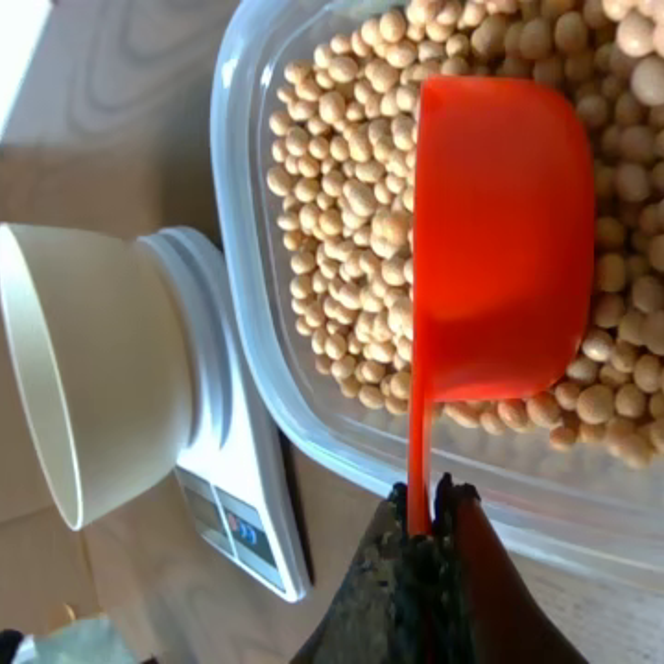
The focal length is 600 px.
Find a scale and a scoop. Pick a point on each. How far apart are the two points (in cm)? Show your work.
Scale: at (229, 471), depth ≈ 34.7 cm
Scoop: at (504, 163), depth ≈ 9.3 cm
Gap in the image plane ≈ 16.1 cm
Depth gap = 34.7 - 9.3 = 25.4 cm
Total distance = √(gap in the image plane² + depth gap²) = √(16.1² + 25.4²) = 30.1 cm
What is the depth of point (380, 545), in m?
0.076
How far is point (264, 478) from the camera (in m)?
0.321
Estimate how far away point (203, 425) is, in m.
0.320
